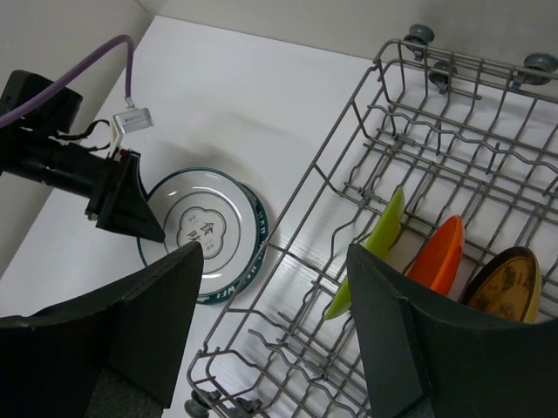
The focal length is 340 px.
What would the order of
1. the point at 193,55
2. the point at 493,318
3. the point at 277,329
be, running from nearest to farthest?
the point at 493,318, the point at 277,329, the point at 193,55

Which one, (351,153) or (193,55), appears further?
(193,55)

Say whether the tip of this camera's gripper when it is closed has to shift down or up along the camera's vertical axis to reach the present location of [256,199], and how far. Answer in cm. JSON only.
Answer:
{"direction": "up", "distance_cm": 2.8}

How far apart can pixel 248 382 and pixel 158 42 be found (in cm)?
64.0

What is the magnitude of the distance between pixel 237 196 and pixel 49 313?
422 millimetres

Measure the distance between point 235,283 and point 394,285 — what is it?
0.380 m

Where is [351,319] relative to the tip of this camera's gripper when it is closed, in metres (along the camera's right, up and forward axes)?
(0.082, -0.112, 0.248)

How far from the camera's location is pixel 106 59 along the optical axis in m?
0.689

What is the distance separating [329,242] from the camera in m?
0.435

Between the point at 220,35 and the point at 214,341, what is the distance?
0.518 meters

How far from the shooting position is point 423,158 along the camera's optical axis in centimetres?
41.6

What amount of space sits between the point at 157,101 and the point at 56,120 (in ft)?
0.885

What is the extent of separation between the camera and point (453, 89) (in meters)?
0.411

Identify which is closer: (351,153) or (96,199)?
(96,199)

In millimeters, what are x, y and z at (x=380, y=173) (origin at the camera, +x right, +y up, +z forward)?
(119, 42, 435)

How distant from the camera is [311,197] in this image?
1.513 ft

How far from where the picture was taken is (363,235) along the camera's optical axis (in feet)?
1.381

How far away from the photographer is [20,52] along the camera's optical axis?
576 mm

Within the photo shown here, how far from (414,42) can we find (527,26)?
0.105 meters

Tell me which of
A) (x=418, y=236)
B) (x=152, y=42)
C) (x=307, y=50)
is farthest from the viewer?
(x=152, y=42)

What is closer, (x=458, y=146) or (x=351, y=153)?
(x=458, y=146)

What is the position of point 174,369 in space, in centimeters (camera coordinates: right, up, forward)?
(-3.7, -5.5, 11.4)

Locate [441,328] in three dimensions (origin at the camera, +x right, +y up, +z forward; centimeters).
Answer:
(2.7, -2.1, 5.9)

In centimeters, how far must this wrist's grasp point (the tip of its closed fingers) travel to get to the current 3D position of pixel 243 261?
32.1

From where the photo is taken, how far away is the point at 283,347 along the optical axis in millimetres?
416

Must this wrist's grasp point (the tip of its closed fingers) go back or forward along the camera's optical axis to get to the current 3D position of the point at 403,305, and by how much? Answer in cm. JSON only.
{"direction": "back", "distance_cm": 6.9}

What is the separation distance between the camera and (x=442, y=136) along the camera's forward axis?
420mm
